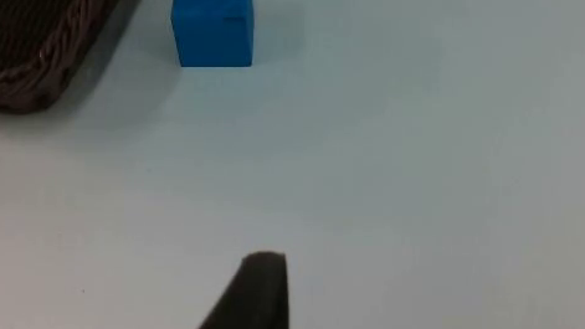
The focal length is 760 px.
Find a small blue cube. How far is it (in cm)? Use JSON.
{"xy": [214, 8], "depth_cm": 47.1}
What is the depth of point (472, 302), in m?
0.397
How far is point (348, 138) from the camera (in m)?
0.465
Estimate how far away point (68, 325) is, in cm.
38.6
